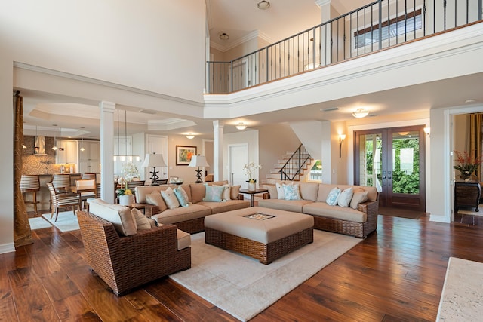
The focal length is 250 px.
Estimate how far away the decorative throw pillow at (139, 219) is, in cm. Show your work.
Edge pixels: (134, 207), (142, 230)
True span ≈ 27.5 cm
Span in pixels = √((142 - 134)² + (230 - 207)²) = 24 px
Distance = focal length · true span / span in pixels = 250 · 27.5 / 24 = 286.5 cm
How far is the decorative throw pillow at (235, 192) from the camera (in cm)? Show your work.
Edge pixels: (235, 185), (235, 199)
True span ≈ 33.7 cm
Span in pixels = 199 - 185 = 14 px
Distance = focal length · true span / span in pixels = 250 · 33.7 / 14 = 601.8 cm
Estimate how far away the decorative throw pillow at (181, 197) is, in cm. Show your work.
Edge pixels: (177, 187), (186, 206)
True span ≈ 40.6 cm
Span in pixels = √((186 - 177)² + (206 - 187)²) = 21 px
Distance = focal length · true span / span in pixels = 250 · 40.6 / 21 = 483.3 cm
